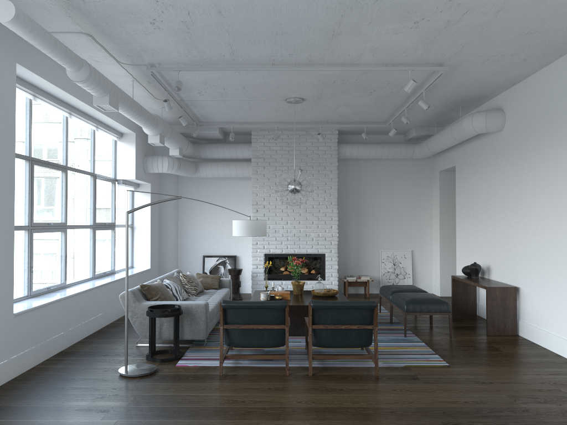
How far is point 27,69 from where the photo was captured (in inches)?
189

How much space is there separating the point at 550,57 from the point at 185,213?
22.9ft

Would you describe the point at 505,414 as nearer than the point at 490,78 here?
Yes

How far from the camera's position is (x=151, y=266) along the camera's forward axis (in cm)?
918

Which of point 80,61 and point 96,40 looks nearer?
point 80,61

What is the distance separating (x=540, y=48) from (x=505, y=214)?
2.40 m

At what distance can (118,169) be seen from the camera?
26.9ft

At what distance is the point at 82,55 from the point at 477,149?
574 cm

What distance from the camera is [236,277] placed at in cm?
911

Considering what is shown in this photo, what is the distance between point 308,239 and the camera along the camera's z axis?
939cm

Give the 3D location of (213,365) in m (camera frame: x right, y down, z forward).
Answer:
(-0.70, 1.53, 4.90)

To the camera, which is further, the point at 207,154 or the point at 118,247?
the point at 118,247

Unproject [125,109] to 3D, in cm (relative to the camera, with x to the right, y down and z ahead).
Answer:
(-184, -120, 572)

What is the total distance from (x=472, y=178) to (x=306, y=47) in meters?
4.13

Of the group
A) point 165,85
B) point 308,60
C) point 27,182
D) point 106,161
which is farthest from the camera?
point 106,161

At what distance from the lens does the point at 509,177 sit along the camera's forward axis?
6560 millimetres

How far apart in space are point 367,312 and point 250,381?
127 cm

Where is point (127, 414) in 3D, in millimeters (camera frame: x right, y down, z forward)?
(-1163, 1510, 3663)

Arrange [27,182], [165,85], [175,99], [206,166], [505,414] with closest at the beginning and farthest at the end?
1. [505,414]
2. [165,85]
3. [175,99]
4. [206,166]
5. [27,182]

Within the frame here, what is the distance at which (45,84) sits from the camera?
5309 mm

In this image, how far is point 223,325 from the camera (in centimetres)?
468

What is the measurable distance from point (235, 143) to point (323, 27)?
5.31 metres

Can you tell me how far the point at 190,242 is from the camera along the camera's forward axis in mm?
9998
